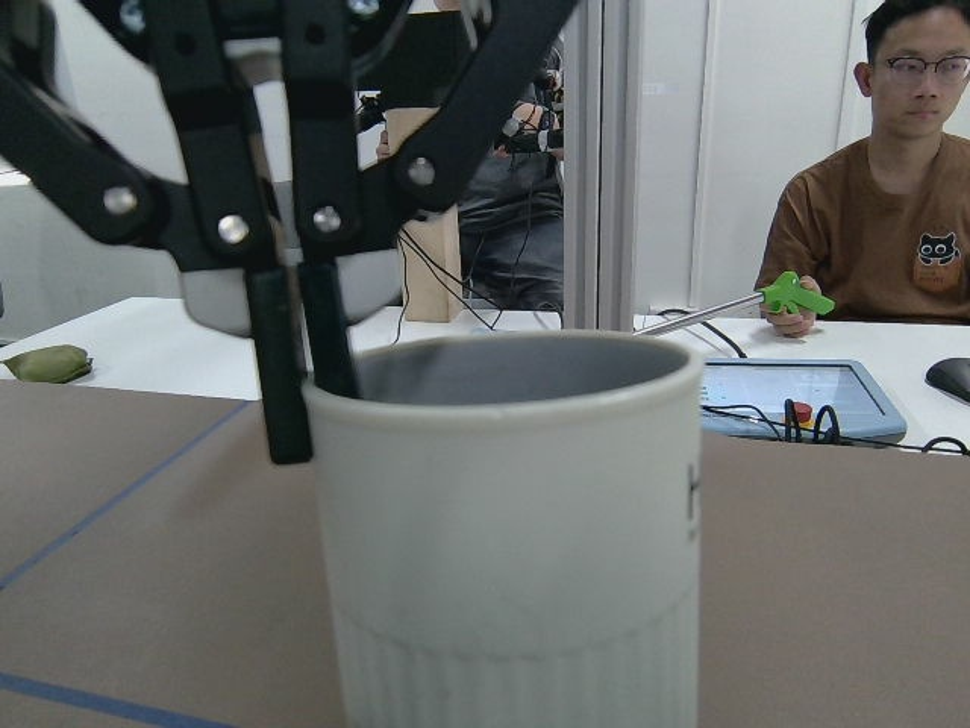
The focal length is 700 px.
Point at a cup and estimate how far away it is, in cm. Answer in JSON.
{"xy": [506, 476], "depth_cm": 13.2}
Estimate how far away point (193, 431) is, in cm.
72.7
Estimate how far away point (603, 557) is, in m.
0.14
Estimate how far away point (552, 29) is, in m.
0.15
